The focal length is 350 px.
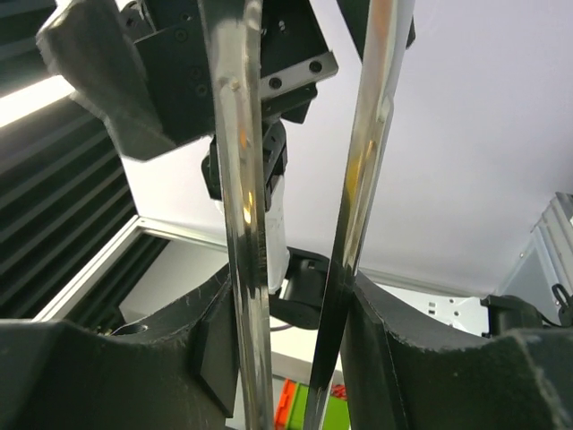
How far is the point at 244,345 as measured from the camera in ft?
0.320

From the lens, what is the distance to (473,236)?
0.714 meters

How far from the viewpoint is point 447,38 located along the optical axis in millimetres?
502

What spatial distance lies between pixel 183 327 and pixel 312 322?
0.413m

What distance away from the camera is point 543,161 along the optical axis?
0.581 meters

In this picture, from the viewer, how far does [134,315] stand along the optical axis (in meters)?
2.757

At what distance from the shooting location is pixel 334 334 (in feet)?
0.341

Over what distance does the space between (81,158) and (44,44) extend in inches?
90.64

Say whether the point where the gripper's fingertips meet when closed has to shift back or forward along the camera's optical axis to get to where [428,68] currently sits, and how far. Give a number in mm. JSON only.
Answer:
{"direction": "forward", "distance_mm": 385}

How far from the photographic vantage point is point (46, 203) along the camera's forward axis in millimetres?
1822

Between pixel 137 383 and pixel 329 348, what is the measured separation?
67 mm

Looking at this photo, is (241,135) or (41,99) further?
(41,99)

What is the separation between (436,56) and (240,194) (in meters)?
0.544

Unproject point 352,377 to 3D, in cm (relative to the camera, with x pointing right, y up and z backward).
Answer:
(1.7, -4.5, -10.0)

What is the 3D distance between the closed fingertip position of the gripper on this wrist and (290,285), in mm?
330

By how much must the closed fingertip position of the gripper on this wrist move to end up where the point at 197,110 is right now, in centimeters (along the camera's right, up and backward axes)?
(-4.1, 6.6, -0.6)

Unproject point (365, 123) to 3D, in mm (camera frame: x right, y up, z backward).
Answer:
(16, 21, -77)

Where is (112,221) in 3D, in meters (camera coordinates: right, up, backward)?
(-1.239, -0.008, -2.393)

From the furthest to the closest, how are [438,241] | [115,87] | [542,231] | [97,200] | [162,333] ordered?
1. [97,200]
2. [438,241]
3. [542,231]
4. [115,87]
5. [162,333]

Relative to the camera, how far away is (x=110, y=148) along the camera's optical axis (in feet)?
7.296

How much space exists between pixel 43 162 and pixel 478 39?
6.634ft

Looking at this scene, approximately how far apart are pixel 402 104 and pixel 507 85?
15.2 cm

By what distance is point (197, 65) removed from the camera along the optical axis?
15.4 cm

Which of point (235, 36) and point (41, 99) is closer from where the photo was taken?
point (235, 36)

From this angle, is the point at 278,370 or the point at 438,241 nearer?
the point at 438,241

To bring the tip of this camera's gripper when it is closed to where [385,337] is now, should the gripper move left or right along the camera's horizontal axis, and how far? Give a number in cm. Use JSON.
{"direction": "right", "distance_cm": 1.9}

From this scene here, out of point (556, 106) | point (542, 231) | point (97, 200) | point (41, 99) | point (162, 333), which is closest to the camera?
point (162, 333)
